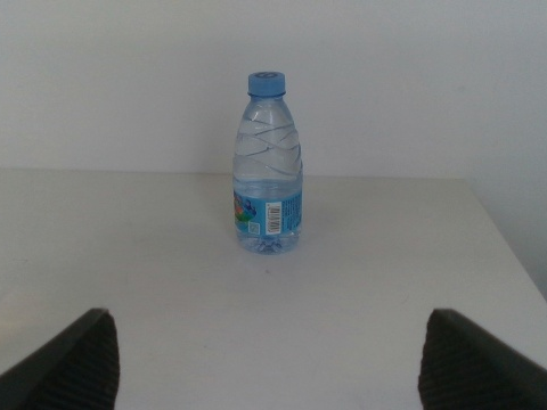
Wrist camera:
the bottle @ (x=266, y=161) distance from lens:
18 in
the bottle @ (x=266, y=161) major axis length:
7 in
